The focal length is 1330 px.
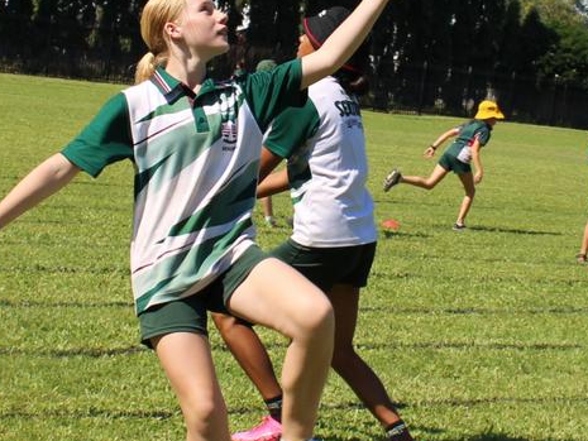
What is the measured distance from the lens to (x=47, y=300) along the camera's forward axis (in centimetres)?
876

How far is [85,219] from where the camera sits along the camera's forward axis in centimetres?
1290

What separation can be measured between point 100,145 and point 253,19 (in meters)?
54.1

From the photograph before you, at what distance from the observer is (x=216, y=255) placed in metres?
4.34

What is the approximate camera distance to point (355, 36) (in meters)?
4.51

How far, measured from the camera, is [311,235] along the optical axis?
5.89m

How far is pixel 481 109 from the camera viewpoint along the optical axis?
1646 centimetres

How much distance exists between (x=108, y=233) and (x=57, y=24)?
141ft

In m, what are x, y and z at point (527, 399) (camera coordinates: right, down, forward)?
(1.26, 0.97, 7.36)

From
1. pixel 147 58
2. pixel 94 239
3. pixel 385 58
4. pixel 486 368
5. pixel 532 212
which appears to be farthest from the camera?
pixel 385 58

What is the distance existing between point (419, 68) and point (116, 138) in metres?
55.6

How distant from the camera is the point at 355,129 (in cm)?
606

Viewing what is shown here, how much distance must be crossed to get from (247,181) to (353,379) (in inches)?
69.5

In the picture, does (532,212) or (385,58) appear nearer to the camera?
(532,212)

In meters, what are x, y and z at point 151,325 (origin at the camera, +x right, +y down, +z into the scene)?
(-0.46, 0.34, 4.27)

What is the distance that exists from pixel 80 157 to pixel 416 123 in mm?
43981

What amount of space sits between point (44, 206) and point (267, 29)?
45.8 metres

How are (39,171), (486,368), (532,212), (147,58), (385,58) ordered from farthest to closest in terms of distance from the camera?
1. (385,58)
2. (532,212)
3. (486,368)
4. (147,58)
5. (39,171)

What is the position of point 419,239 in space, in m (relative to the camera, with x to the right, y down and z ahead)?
(1.31, 0.20, 14.17)

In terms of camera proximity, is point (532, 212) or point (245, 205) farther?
point (532, 212)

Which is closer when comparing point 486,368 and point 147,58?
point 147,58

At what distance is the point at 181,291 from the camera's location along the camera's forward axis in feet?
14.1

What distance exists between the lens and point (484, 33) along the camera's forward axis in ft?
214
